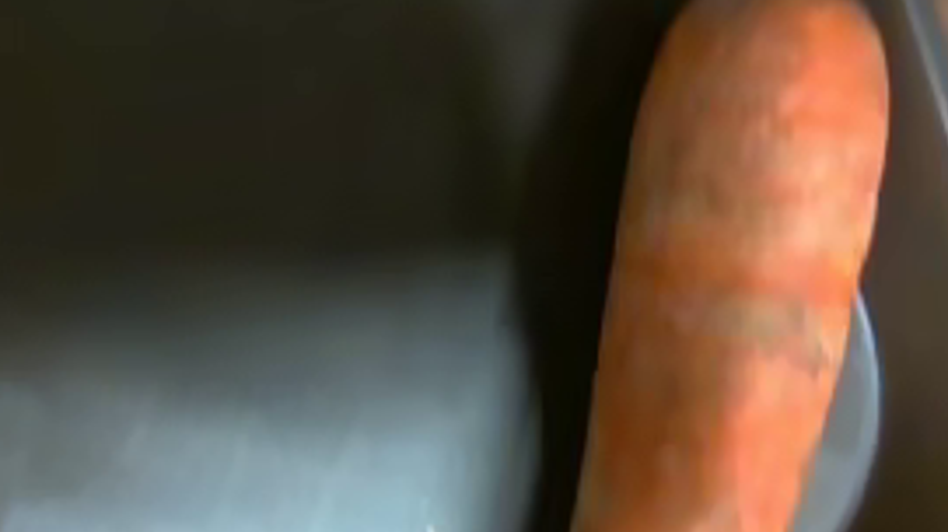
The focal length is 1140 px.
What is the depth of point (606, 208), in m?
0.15
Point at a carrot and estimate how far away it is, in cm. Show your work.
Pixel: (760, 141)
Edge pixels: (584, 453), (798, 489)
Size in the image = √((798 − 584)² + (489 − 453)²) = 217 px
Real size ≈ 2.4 cm
Depth = focal length × real size / size in the image = 1140 × 2.4 / 217 = 12.6 cm
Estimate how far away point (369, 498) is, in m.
0.15
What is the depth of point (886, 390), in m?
0.15
